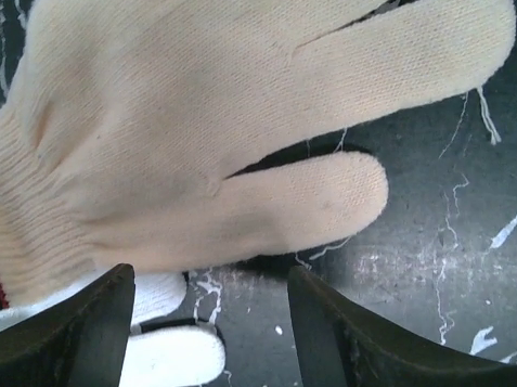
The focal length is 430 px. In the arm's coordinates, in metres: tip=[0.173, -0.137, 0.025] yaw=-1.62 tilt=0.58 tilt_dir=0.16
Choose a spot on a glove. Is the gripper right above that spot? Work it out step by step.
Glove: at (169, 72)
Where the gripper would land: (216, 258)
Gap right in the image ≈ -0.014 m
Gap up in the image ≈ 0.067 m
Image right, in the arm's axes = (cos(yaw), sin(yaw)) = (cos(-1.62), sin(-1.62)) = (-0.049, -0.999)
Image up, in the arm's axes = (-sin(yaw), cos(yaw)) = (0.999, -0.049)
Move = gap right × image right + gap up × image up = -0.014 × (-0.049, -0.999) + 0.067 × (0.999, -0.049) = (0.068, 0.011) m
New position = tip + move = (0.173, -0.137) + (0.068, 0.011) = (0.241, -0.126) m
Length of the move = √(0.068² + 0.011²) = 0.069 m
Lined up (within 0.02 m)? 0.069 ≥ 0.02, so no
